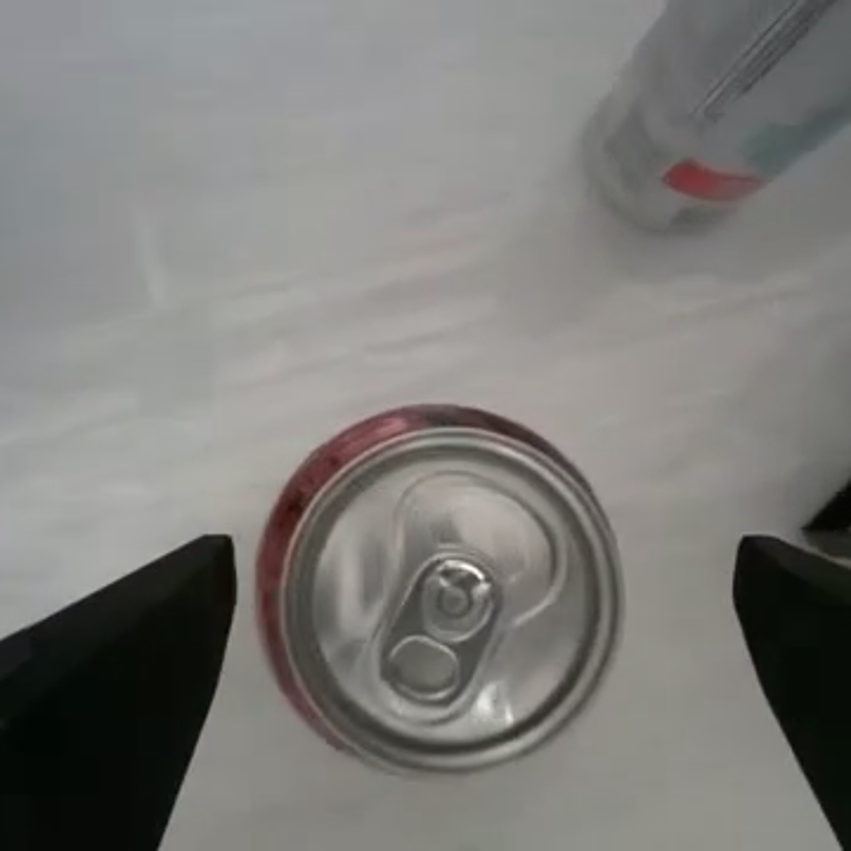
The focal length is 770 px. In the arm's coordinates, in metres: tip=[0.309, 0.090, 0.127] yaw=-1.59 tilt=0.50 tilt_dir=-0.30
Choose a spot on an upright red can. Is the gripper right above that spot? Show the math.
Upright red can: pixel (445, 589)
Going straight down, the gripper lands at: (469, 564)
Offset right in the image ≈ -0.004 m
Offset up in the image ≈ -0.003 m
Image right, in the arm's axes = (cos(yaw), sin(yaw)) = (cos(-1.59), sin(-1.59)) = (-0.019, -1.000)
Image up, in the arm's axes = (-sin(yaw), cos(yaw)) = (1.000, -0.019)
Move = offset right * image right + offset up * image up = -0.004 * (-0.019, -1.000) + (-0.003) * (1.000, -0.019) = (-0.003, 0.004) m
New position = tip + move = (0.309, 0.090) + (-0.003, 0.004) = (0.306, 0.094) m
Length of the move = sqrt((-0.003)^2 + 0.004^2) = 0.005 m
Lined up (within 0.02 m)? 0.005 < 0.02, so yes
